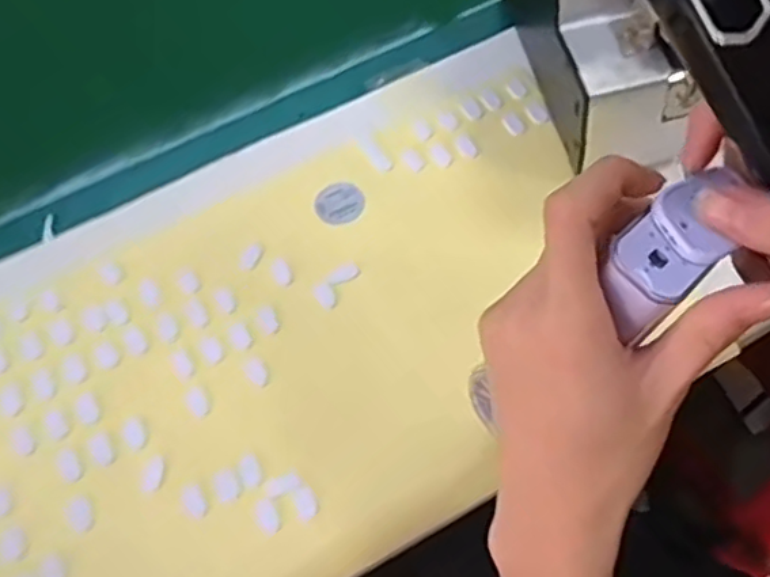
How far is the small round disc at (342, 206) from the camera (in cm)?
48.4
